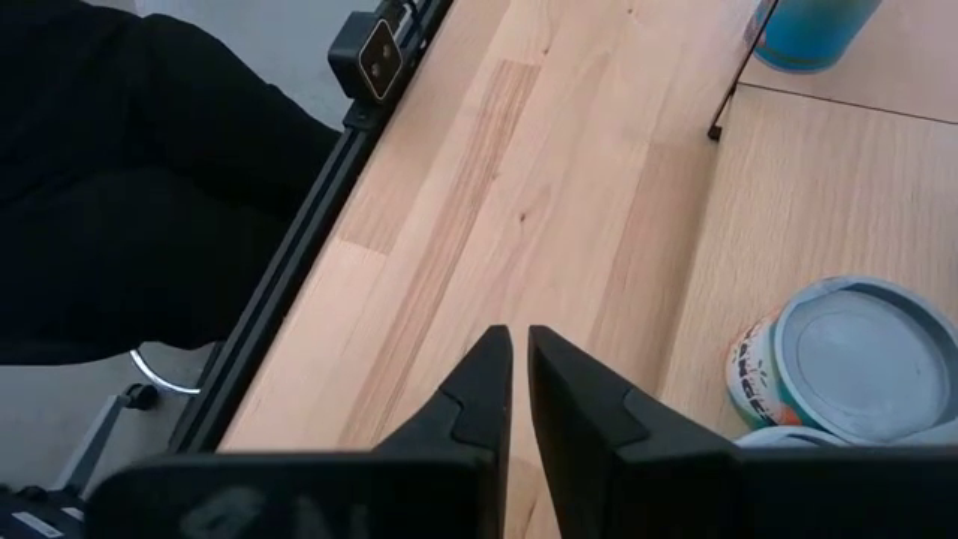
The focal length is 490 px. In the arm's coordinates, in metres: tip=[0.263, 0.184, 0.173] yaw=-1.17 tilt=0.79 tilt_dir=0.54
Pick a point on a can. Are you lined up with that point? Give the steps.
Can: pixel (813, 29)
Spot straight below the gripper: (542, 433)
Error right in the picture ≈ 0.186 m
Error up in the picture ≈ 0.239 m
Picture right, in the arm's axes = (cos(yaw), sin(yaw)) = (cos(-1.17), sin(-1.17)) = (0.390, -0.921)
Picture up, in the arm's axes = (-sin(yaw), cos(yaw)) = (0.921, 0.390)
Move = error right × picture right + error up × picture up = 0.186 × (0.390, -0.921) + 0.239 × (0.921, 0.390) = (0.293, -0.078) m
New position = tip + move = (0.263, 0.184) + (0.293, -0.078) = (0.556, 0.106) m
Length of the move = √(0.293² + (-0.078)²) = 0.303 m
Lined up (within 0.02 m)? 0.303 ≥ 0.02, so no
